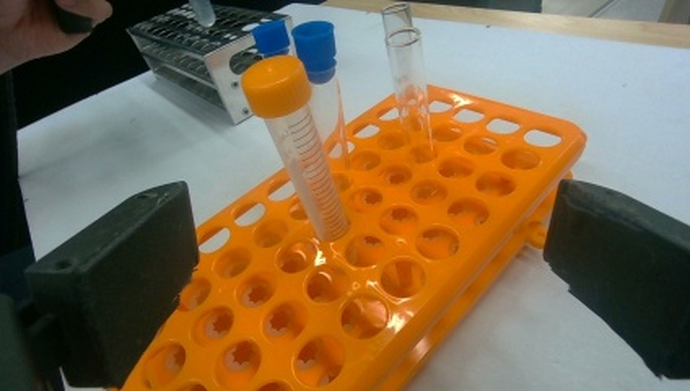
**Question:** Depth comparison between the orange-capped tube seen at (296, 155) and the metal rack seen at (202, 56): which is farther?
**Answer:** The metal rack

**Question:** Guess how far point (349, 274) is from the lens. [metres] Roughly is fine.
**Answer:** 0.15m

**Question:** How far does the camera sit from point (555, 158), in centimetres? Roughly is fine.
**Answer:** 17cm

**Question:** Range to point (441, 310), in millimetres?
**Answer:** 138mm

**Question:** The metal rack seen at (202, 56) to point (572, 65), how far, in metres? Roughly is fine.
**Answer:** 0.34m

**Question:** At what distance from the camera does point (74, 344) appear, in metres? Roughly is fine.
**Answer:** 0.06m

